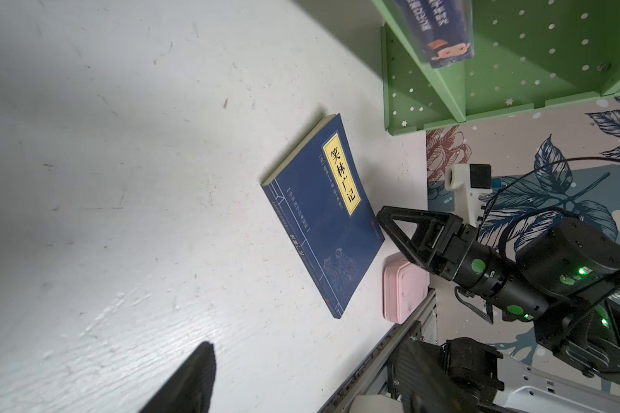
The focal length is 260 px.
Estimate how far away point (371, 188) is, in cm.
41.5
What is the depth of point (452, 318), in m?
0.759
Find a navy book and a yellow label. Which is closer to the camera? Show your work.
Navy book: at (313, 189), depth ≈ 26.7 cm
Yellow label: at (334, 150), depth ≈ 29.5 cm
Comparison: 26.7 < 29.5
Closer to the camera: navy book
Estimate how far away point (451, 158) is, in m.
0.751
